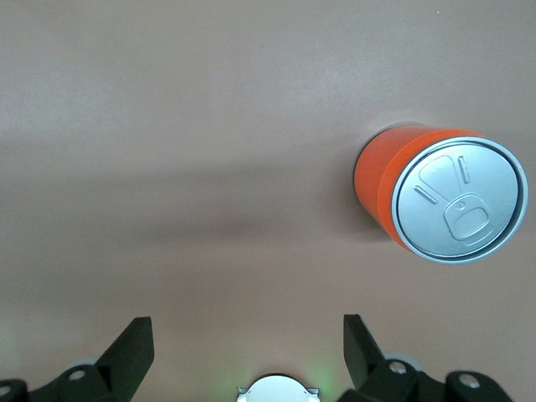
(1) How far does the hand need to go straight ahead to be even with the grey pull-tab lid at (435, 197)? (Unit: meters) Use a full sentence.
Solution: The axial distance from the jaws to the grey pull-tab lid at (435, 197) is 0.245 m.
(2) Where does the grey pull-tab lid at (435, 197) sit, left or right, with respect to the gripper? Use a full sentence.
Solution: The side of the gripper that the grey pull-tab lid at (435, 197) is on is the right.
